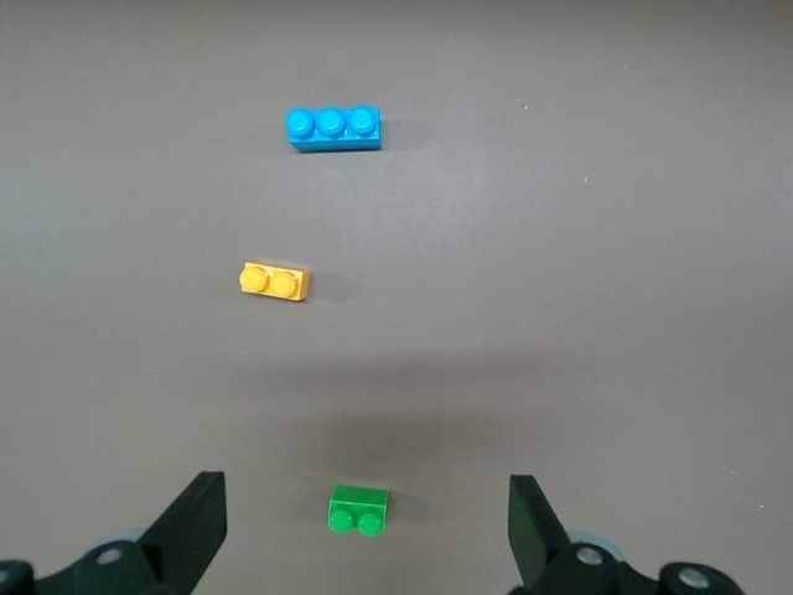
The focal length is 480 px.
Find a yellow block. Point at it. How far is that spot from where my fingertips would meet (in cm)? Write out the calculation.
Where the fingertips would meet: at (370, 484), depth ≈ 16.4 cm
Yellow block: at (265, 279), depth ≈ 49.7 cm
Forward = object depth − fingertip depth = 49.7 − 16.4 = 33.3 cm
Right of the fingertips ≈ -12.9 cm
Down from the fingertips ≈ -8.7 cm
Straight-line distance = √(forward² + right² + down²) = √(33.3² + (-12.9)² + (-8.7)²) = 36.8 cm
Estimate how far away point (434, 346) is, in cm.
54.7
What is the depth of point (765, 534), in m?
0.562
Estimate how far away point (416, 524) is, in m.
0.567
